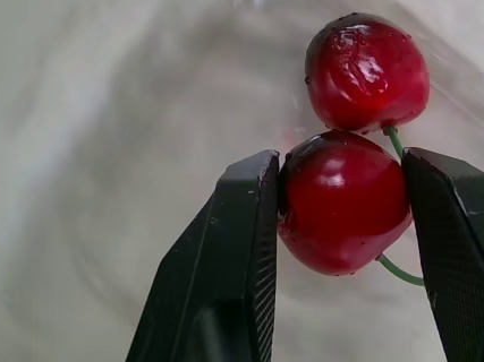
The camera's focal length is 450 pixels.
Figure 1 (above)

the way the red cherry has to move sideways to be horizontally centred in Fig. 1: left.
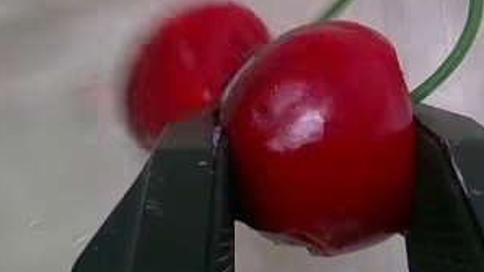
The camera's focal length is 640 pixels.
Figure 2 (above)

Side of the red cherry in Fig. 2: right.
